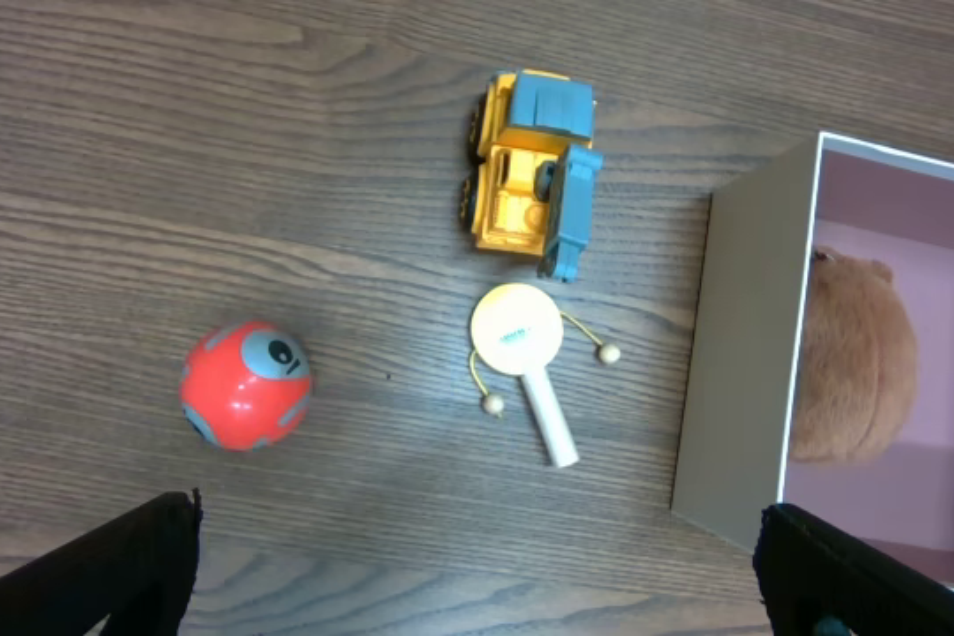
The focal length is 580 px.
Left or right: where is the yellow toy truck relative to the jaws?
right
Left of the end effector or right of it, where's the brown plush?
right
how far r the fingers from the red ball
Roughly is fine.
18cm
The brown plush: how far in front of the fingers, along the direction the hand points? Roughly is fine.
15cm
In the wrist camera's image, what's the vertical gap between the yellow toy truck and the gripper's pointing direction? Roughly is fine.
up 1cm
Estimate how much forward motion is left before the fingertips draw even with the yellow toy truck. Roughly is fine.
20cm
